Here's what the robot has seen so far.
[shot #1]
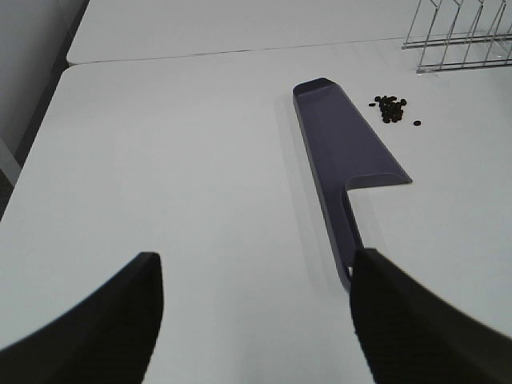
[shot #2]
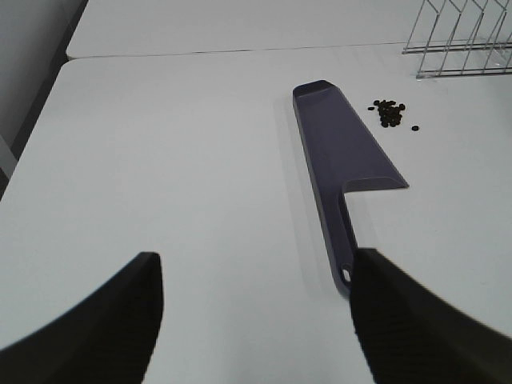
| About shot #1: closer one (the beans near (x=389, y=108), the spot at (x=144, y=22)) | the beans near (x=389, y=108) |
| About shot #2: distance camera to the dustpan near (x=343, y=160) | 51.1 cm |
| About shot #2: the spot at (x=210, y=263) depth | 41.2 cm |
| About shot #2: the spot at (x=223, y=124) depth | 56.5 cm |
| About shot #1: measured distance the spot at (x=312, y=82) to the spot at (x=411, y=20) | 27.9 cm |
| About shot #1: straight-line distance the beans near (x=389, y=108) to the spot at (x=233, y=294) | 35.3 cm |
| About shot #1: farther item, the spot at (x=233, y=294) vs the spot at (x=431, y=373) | the spot at (x=233, y=294) |
